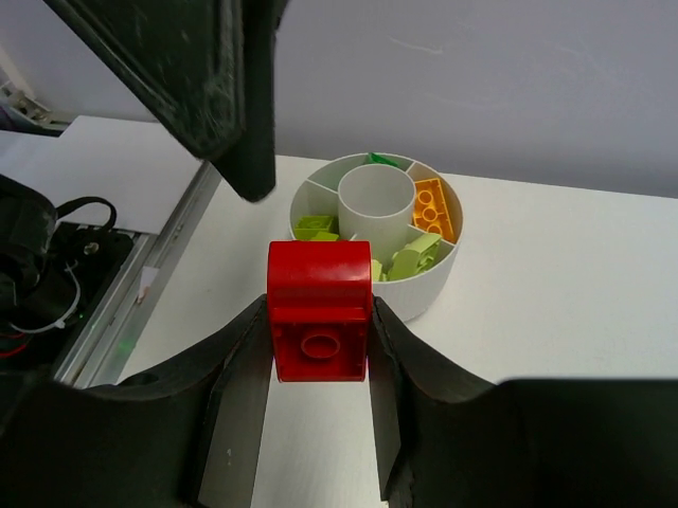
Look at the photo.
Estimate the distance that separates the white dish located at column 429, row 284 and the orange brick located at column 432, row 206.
I get 0.083 metres.

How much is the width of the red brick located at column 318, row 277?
Approximately 0.032 metres.

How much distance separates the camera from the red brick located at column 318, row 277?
Maybe 0.124 metres.

